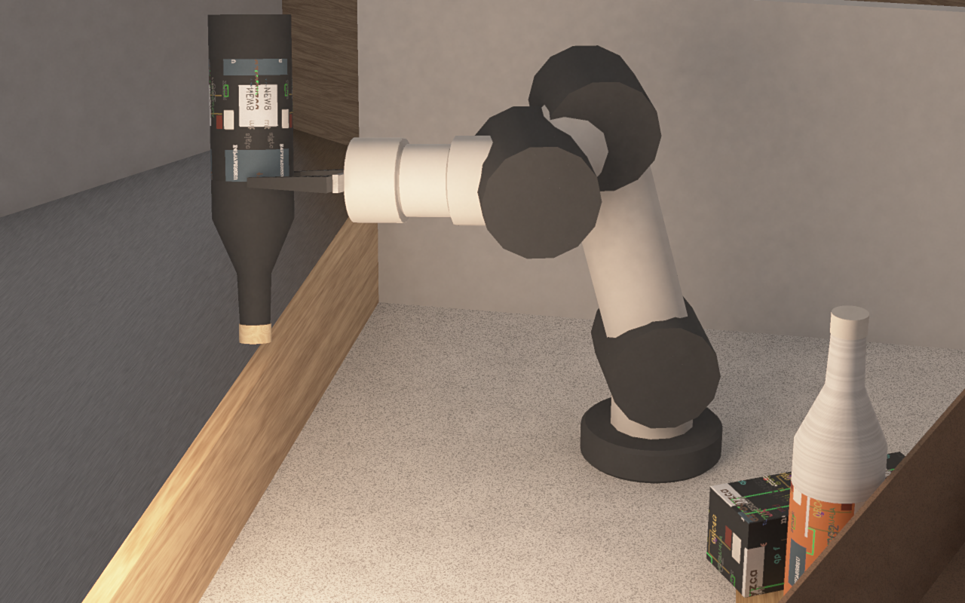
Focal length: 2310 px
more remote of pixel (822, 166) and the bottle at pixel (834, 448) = pixel (822, 166)
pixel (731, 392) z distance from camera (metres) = 2.41
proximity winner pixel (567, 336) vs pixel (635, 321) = pixel (635, 321)
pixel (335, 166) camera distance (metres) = 5.76
